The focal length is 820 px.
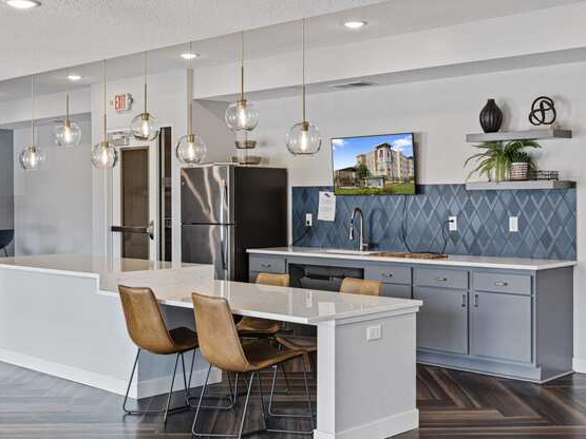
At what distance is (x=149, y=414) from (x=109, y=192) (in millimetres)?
4765

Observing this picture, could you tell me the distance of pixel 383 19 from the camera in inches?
238

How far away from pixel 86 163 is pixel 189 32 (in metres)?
5.99

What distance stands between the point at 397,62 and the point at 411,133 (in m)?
0.78

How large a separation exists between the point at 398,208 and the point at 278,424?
3059mm

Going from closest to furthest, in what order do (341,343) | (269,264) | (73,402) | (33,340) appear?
(341,343) < (73,402) < (33,340) < (269,264)

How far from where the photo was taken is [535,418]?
4.96 metres

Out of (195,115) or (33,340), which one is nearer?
(33,340)

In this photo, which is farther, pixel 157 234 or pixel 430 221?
pixel 157 234

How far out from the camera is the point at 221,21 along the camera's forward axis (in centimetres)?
499

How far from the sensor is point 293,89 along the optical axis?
25.3ft

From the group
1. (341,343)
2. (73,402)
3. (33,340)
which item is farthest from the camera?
(33,340)

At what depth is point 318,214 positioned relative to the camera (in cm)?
810

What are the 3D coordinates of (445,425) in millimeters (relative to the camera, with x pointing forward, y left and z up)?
(4793, -895, -1215)

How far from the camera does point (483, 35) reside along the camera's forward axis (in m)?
6.05

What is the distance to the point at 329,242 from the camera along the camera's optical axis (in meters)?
7.98

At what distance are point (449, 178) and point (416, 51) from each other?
117 cm

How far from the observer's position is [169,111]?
8.59 meters

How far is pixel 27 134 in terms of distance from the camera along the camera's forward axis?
38.6 feet

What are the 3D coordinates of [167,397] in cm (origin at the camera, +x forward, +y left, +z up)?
(551, 85, -120)

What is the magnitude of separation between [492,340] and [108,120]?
5197mm

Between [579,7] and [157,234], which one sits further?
[157,234]

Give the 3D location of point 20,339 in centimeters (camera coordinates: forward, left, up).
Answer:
(663, 221, -97)
